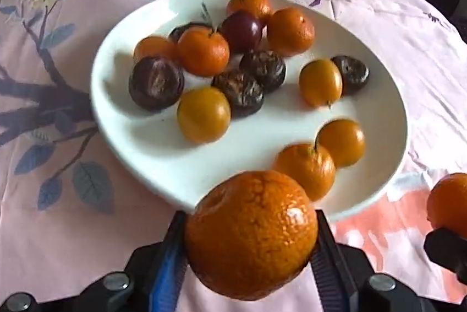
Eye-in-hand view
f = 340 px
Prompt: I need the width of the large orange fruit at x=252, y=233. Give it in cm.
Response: Around 4.3cm.

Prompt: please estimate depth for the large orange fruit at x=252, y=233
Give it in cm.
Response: Around 9.2cm.

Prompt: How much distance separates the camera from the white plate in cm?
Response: Around 22.4cm.

